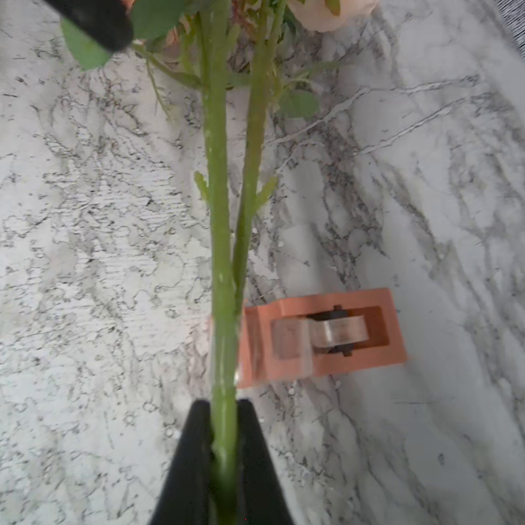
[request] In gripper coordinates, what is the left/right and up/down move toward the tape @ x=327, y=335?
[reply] 6.1 cm to the right, then 6.5 cm down.
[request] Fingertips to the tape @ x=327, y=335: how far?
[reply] 13.4 cm.
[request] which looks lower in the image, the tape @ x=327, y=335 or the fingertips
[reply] The fingertips.
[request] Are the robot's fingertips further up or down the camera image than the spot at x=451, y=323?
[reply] Down.
